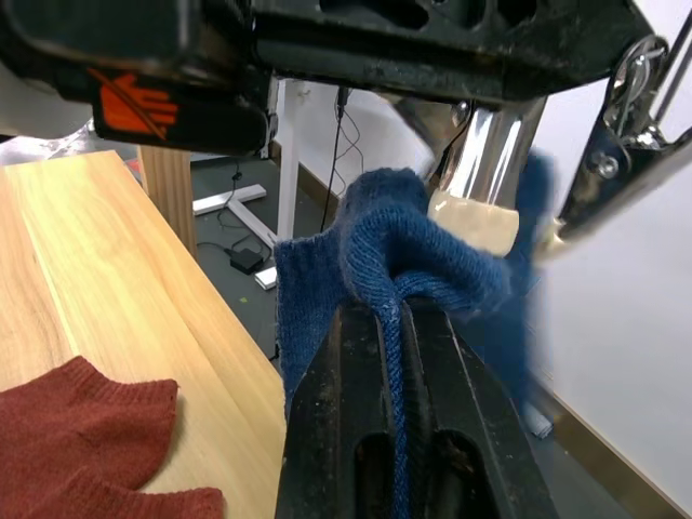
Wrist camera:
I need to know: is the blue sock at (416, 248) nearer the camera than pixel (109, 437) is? yes
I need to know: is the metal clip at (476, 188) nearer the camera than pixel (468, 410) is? no
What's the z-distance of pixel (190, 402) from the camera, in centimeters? 27.2cm
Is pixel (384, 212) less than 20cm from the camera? yes
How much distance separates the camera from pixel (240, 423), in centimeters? 26.5cm
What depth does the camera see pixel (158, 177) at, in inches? 18.1in
